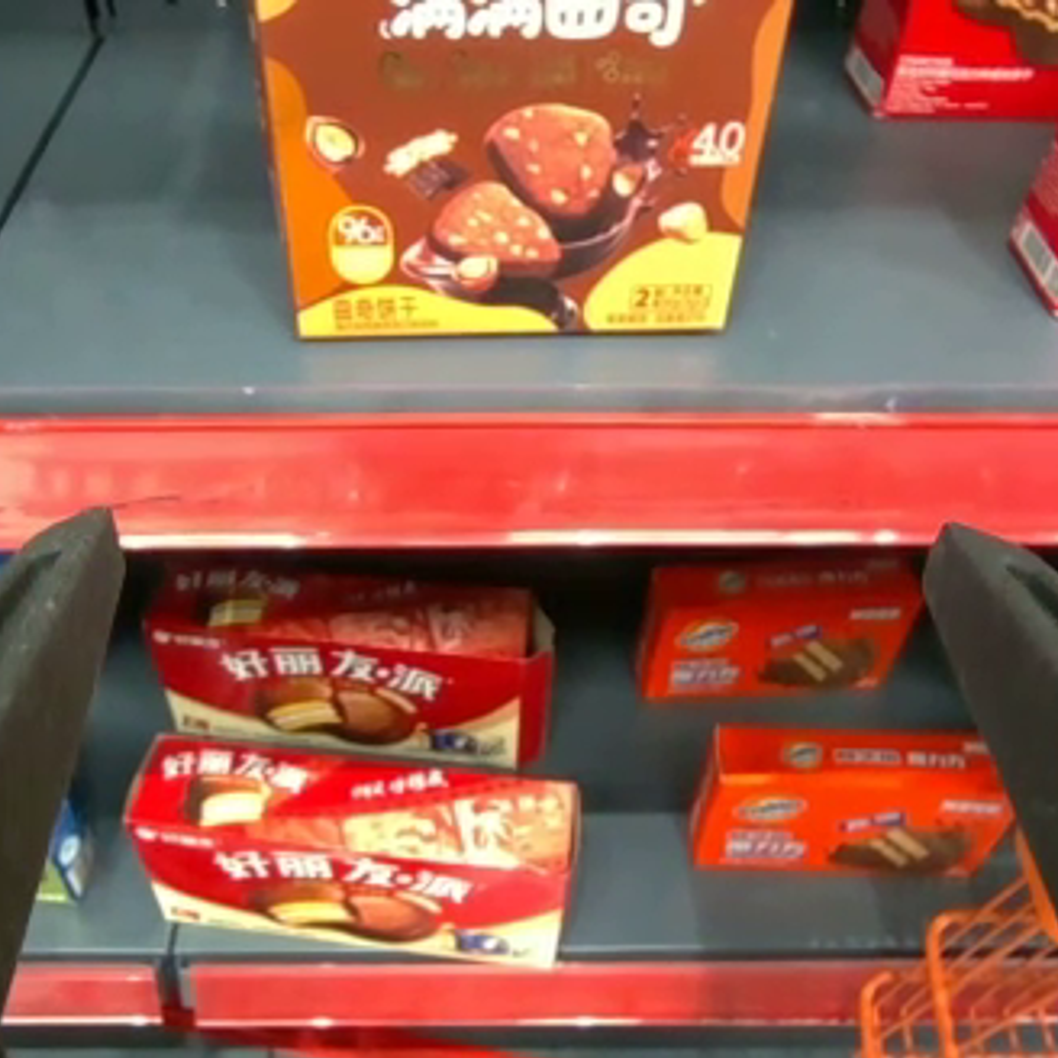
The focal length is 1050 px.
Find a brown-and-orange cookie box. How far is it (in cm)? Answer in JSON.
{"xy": [408, 856], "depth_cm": 50.8}
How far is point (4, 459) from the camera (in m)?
0.295
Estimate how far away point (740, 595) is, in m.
0.638
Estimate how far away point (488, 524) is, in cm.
30.6
